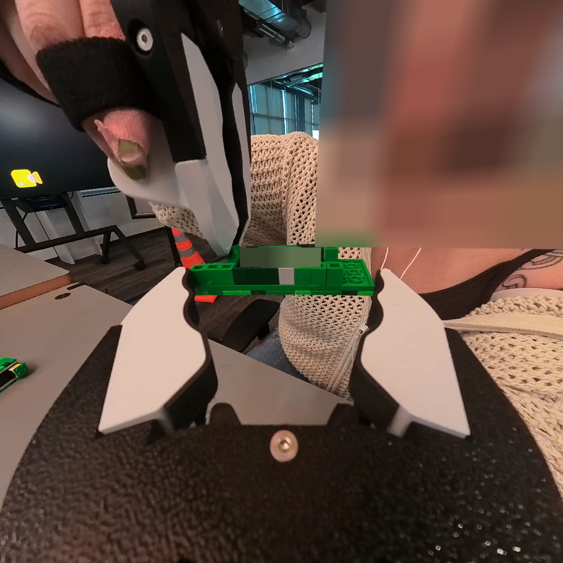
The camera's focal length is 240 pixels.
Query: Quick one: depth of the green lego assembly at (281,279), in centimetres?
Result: 12.1
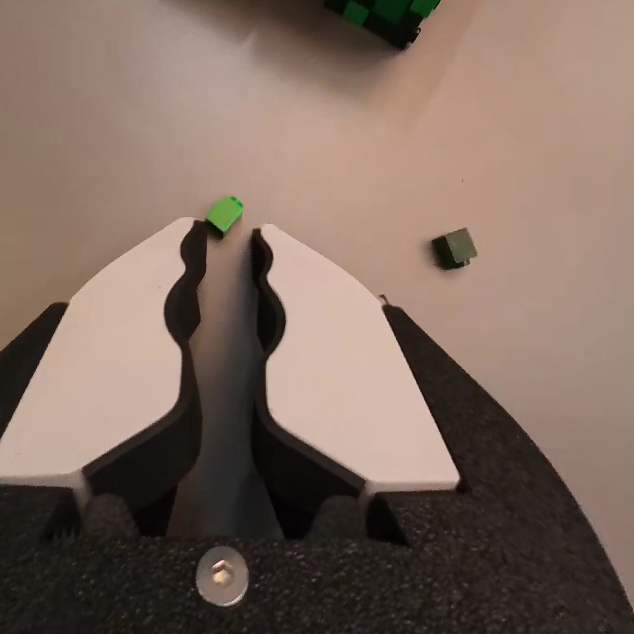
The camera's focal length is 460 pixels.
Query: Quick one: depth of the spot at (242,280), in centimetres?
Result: 14.2
